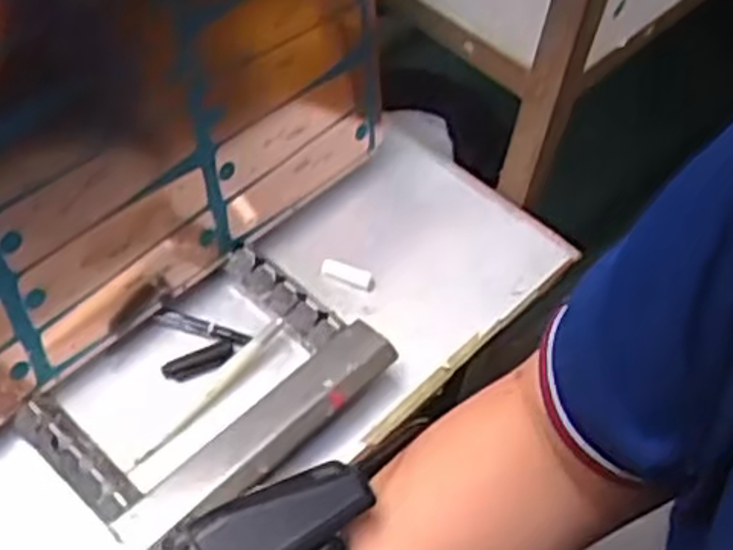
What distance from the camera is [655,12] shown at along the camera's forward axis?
2.295 ft

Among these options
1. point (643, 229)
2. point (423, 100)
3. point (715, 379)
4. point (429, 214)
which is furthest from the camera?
point (423, 100)

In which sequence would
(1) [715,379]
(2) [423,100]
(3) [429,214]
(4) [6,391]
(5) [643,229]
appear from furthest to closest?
1. (2) [423,100]
2. (3) [429,214]
3. (4) [6,391]
4. (5) [643,229]
5. (1) [715,379]

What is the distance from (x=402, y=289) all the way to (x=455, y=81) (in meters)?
0.584

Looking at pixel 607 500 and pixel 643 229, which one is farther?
pixel 607 500

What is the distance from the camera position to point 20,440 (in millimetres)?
586

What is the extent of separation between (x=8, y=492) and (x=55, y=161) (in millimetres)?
331

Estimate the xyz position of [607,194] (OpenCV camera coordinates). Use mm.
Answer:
(328, -109, 1357)

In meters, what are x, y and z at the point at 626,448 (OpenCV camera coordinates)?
(0.096, 0.064, 0.367)

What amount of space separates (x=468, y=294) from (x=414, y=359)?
6.8 centimetres

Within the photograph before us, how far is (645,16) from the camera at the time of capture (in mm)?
689

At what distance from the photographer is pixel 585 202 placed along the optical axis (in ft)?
4.422

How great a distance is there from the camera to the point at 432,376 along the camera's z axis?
0.644 meters

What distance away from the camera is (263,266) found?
0.660 metres

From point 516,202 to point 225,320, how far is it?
0.231 meters

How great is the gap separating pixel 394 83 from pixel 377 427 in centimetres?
62.9

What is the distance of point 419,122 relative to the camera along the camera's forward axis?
1.210 m

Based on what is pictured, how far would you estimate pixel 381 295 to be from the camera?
2.211ft

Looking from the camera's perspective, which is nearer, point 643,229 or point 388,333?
point 643,229

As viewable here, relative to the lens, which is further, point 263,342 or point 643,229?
point 263,342

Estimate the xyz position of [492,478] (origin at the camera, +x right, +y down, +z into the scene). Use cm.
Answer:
(5.2, 8.4, 41.0)

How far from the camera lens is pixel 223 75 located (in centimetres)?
58.8

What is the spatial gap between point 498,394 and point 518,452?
0.030 metres
